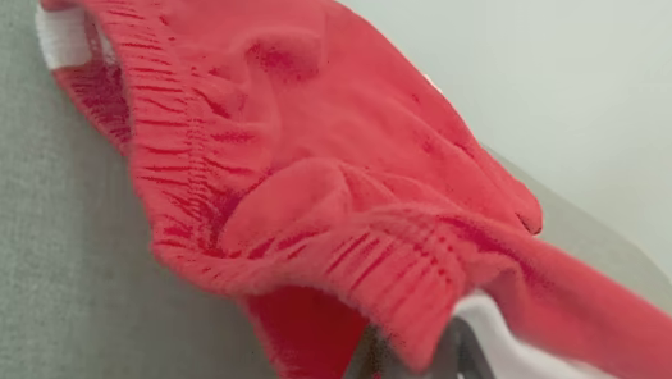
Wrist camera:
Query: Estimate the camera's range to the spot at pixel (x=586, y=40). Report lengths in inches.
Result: Roughly 24.3 inches.
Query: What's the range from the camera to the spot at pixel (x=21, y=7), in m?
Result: Roughly 0.206 meters.
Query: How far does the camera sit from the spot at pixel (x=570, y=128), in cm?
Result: Roughly 70.8 centimeters.
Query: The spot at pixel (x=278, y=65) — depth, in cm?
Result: Roughly 21.0 centimeters.
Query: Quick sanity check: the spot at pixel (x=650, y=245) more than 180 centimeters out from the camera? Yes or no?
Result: No.
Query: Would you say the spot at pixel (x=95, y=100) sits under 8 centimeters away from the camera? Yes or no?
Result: No.
